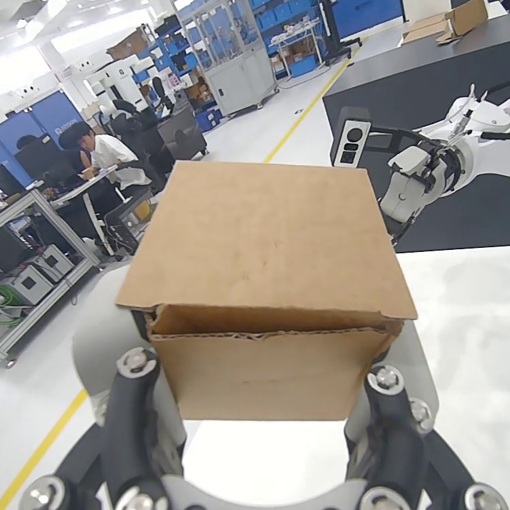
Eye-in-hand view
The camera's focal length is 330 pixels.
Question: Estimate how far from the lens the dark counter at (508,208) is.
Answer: 106.7 centimetres

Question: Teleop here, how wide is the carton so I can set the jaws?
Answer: 8.5 centimetres

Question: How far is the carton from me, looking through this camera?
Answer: 9.5 centimetres

